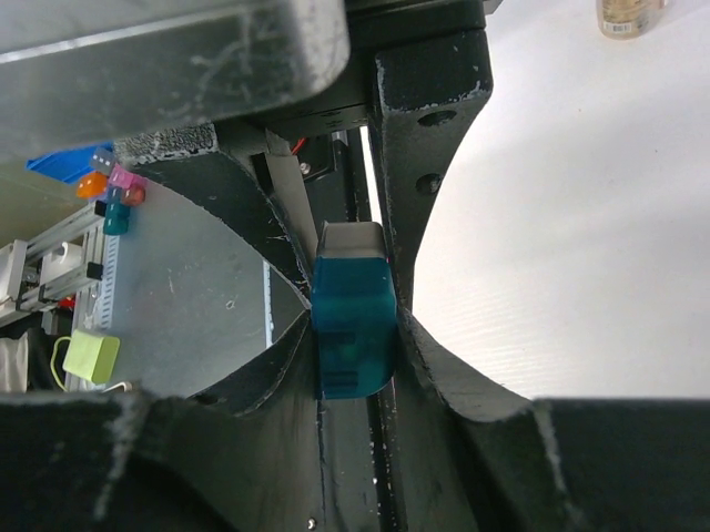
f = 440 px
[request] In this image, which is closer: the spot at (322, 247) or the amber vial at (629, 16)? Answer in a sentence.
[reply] That's the spot at (322, 247).
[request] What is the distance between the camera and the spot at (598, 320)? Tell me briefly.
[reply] About 13.5 in.
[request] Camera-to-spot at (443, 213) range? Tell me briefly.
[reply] About 17.4 in from the camera.
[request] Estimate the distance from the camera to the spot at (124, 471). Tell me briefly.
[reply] About 1.2 in.
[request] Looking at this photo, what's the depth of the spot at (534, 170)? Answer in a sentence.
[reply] It's roughly 15.8 in from the lens.
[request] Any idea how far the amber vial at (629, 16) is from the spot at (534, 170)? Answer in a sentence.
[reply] It comes to 5.8 in.
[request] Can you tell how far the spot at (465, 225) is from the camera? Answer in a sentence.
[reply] It's roughly 16.7 in from the lens.
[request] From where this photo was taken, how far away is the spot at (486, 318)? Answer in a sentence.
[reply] I'd say 15.4 in.
